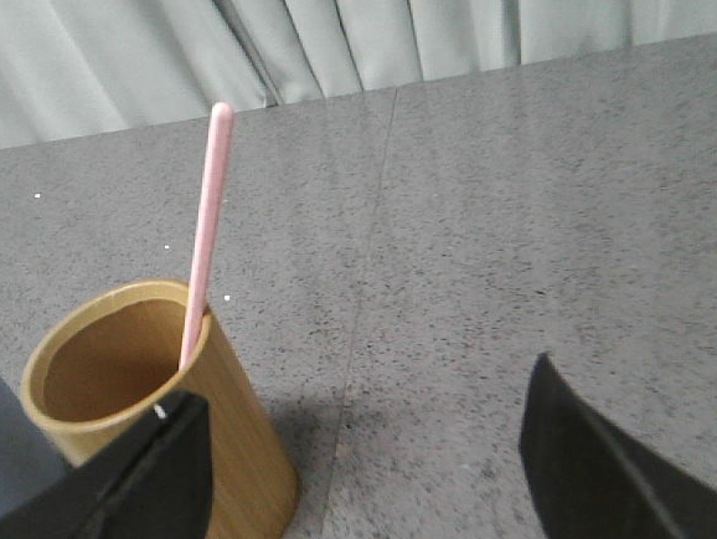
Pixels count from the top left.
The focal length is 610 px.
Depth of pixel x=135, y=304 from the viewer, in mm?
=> It's 286 millimetres away.
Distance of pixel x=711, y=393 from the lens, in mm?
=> Its depth is about 325 millimetres.
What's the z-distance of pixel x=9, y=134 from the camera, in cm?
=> Maybe 81.7 centimetres.
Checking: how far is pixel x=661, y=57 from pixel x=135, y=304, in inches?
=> Around 22.4 inches, point to point.
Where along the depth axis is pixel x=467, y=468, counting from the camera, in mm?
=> It's 323 millimetres away.
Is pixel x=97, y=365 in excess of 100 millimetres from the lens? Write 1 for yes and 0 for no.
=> 1
